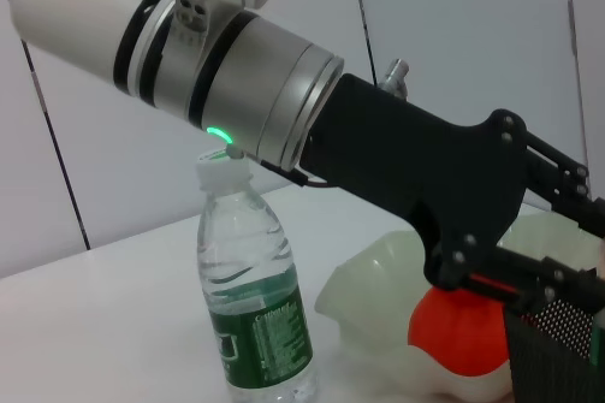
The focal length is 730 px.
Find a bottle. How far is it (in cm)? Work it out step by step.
Pixel: (247, 271)
Edge pixels: (205, 295), (296, 273)
Span in the image = √((296 - 205)² + (295 - 273)²) = 94 px
Real span ≈ 5.8 cm
Depth = focal length × real span / span in the image = 730 × 5.8 / 94 = 45.0 cm
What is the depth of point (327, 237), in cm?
76.7
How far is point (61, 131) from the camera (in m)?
0.826
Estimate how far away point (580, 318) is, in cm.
37.3
